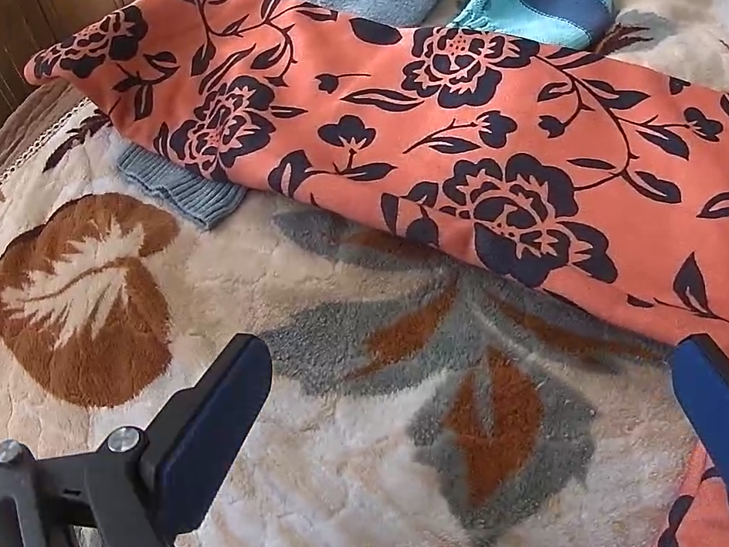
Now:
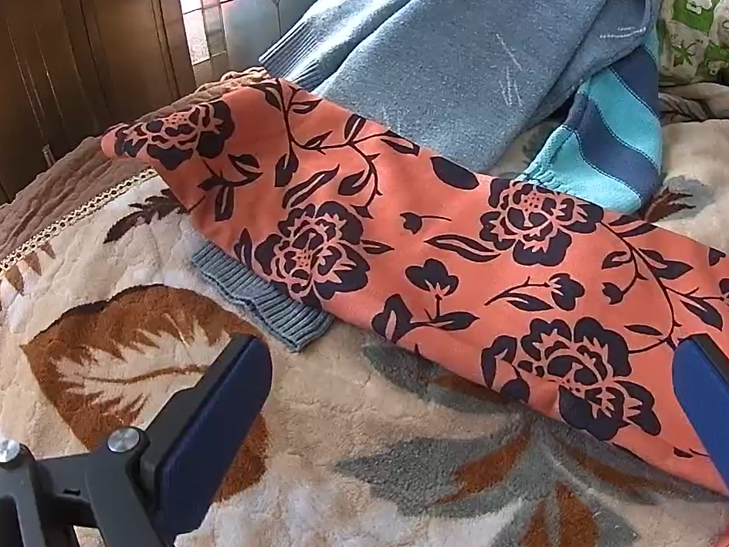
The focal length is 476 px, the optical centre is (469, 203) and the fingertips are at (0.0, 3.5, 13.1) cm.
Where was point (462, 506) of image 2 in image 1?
[376, 381]
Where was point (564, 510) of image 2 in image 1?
[497, 381]
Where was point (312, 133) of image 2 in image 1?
[229, 20]
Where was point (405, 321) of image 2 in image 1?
[300, 171]
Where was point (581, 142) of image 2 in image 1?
out of view
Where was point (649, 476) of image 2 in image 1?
[608, 336]
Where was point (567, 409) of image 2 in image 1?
[485, 251]
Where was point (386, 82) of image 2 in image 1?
out of view
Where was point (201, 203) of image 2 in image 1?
[119, 105]
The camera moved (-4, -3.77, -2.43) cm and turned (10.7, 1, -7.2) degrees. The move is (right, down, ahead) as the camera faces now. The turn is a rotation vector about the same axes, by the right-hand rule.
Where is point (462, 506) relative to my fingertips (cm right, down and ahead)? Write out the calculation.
Match in image 1: (376, 381)
Lens distortion: large, but it mostly cancels out here
Corrected for the turn = (376, 381) rotated by (-10.7, -1, 7.2) degrees = (329, 477)
Parallax in x = 329 - 462 = -133 px
Pixels from centre = 329 - 469 = -140 px
Depth = (focal length * move right - pixels from centre * move ahead) / parallax = (476 * (-4) - (-140) * (-2.43)) / (-133) = (-1904 - 340.2) / (-133) = -2244.2 / (-133) = 16.9 cm
Right of the camera: about -0.3 cm
Down from the camera: about 12.7 cm
From the fingertips = (right, down, depth) - fingertips = (-0.3, 12.7, 16.9) - (0.0, 3.5, 13.1) = (-0.3, 9.2, 3.8) cm
Between the fingers? no
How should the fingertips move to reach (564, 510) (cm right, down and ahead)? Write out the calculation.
Match in image 1: (497, 381)
Lens distortion: too large to triangulate
Depth: about 15.8 cm
Right of the camera: about 3.8 cm
Down from the camera: about 12.2 cm
From the fingertips = (right, down, depth) - fingertips = (3.8, 12.2, 15.8) - (0.0, 3.5, 13.1) = (3.8, 8.7, 2.7) cm
Between the fingers? no
